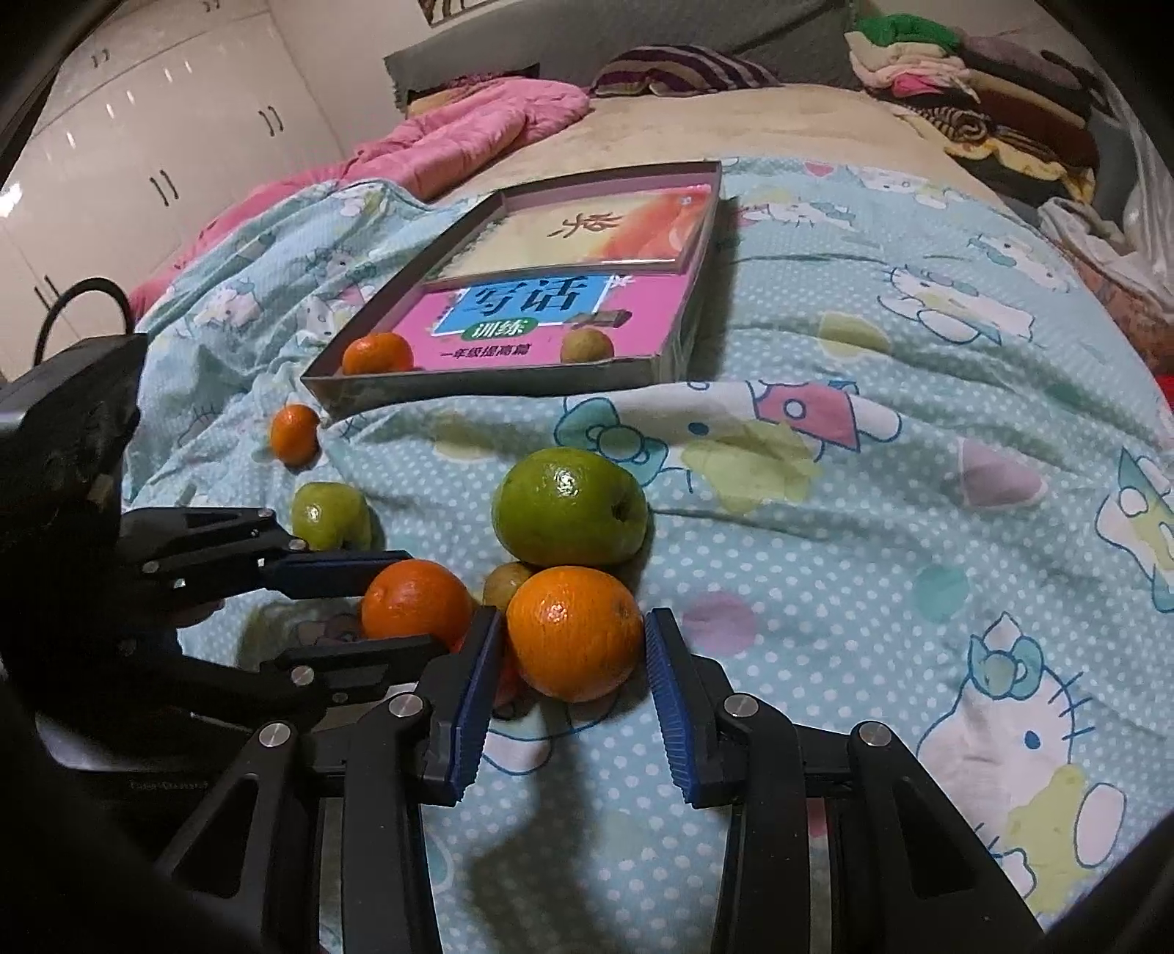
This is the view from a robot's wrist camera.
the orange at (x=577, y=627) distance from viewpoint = 10.8 cm
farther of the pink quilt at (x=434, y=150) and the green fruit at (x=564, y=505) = the pink quilt
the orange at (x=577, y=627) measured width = 3.4 cm
